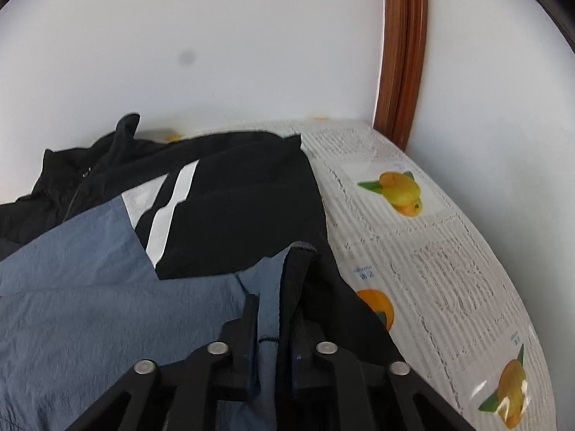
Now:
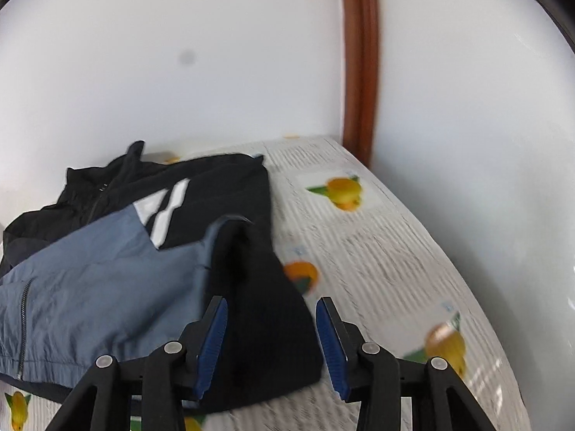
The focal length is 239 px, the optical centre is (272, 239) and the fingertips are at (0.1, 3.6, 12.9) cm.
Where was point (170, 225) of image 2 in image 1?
[171, 229]
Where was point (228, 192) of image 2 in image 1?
[255, 181]
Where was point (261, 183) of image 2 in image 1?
[301, 174]
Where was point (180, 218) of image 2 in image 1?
[186, 220]
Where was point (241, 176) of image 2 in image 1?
[272, 162]
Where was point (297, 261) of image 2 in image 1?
[364, 288]
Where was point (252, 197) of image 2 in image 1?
[291, 194]
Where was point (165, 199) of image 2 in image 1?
[165, 190]
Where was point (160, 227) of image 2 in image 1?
[158, 232]
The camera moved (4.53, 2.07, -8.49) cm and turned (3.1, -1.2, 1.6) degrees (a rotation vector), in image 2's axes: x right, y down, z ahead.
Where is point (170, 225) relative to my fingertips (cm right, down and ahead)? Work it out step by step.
Match in image 1: (171, 229)
Lens distortion: small
Corrected for the turn = (171, 229) rotated by (-3.1, 1.2, -1.6) degrees = (177, 245)
Disparity in y = 245 - 225 = 20 px
Pixels from centre = 245 - 239 = 6 px
Depth = (focal length × move down - pixels from centre × move ahead) / disparity = (239 × 2.07 - 6 × (-8.49)) / 20 = (494.73 - (-50.94)) / 20 = 545.67 / 20 = 27.3 cm
Right of the camera ≈ -12.5 cm
Down from the camera ≈ -1.8 cm
From the fingertips = (right, down, depth) - fingertips = (-12.5, -1.8, 27.3) - (0.1, 3.6, 12.9) = (-12.6, -5.4, 14.4) cm
If I closed now, would that point be between the fingertips? no
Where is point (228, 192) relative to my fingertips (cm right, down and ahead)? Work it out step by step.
Match in image 1: (255, 181)
Lens distortion: small
Corrected for the turn = (255, 181) rotated by (-3.1, 1.2, -1.6) degrees = (259, 195)
Disparity in x = 259 - 228 = 31 px
Pixels from centre = 259 - 272 = -13 px
Depth = (focal length × move right - pixels from centre × move ahead) / disparity = (239 × 4.53 - (-13) × (-8.49)) / 31 = (1082.67 - 110.37) / 31 = 972.3 / 31 = 31.4 cm
Right of the camera ≈ -5.9 cm
Down from the camera ≈ -6.4 cm
From the fingertips = (right, down, depth) - fingertips = (-5.9, -6.4, 31.4) - (0.1, 3.6, 12.9) = (-6.0, -10.0, 18.5) cm
If I closed now, would that point be between the fingertips? no
